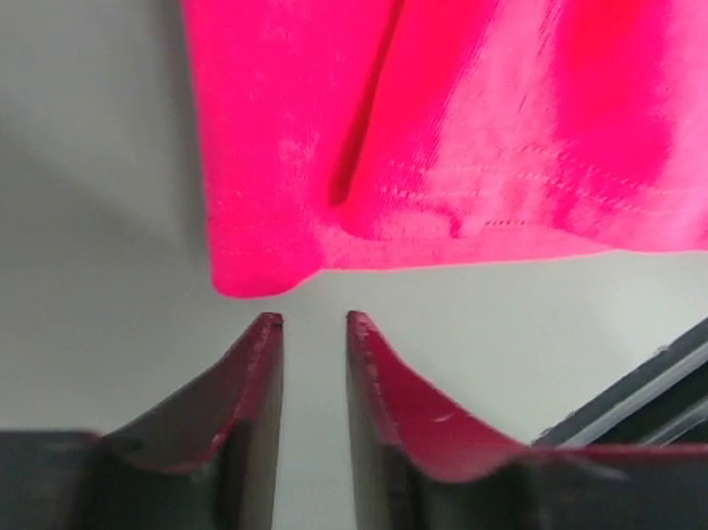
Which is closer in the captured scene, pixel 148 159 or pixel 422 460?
pixel 422 460

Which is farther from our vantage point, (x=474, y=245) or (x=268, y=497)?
(x=474, y=245)

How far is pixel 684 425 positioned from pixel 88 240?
238 mm

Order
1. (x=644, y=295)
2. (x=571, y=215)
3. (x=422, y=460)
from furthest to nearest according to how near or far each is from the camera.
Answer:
(x=644, y=295) > (x=571, y=215) > (x=422, y=460)

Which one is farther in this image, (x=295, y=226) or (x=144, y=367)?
(x=144, y=367)

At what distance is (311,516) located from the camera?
0.771ft

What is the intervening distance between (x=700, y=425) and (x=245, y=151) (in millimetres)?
226

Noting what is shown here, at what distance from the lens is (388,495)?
69 millimetres

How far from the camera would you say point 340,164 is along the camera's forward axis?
5.87 inches

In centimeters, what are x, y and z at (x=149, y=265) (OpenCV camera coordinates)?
(-5.5, 0.0, 16.5)

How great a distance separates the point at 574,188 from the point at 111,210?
0.394 feet

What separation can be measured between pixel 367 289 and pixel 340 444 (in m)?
0.064

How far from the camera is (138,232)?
16.0 centimetres

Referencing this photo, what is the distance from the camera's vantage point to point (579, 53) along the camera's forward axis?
0.146m

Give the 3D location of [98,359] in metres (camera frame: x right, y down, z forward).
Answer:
(-0.074, 0.027, 0.176)

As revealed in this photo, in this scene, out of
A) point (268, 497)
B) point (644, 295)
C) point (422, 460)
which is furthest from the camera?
point (644, 295)

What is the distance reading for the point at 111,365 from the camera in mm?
178

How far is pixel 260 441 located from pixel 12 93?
0.098 m

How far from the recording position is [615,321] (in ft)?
0.733

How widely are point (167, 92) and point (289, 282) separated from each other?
5.6 cm

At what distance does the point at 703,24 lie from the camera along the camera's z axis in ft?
0.455

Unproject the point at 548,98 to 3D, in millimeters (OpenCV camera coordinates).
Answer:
(47, -40, 153)

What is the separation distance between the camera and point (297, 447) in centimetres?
21.4
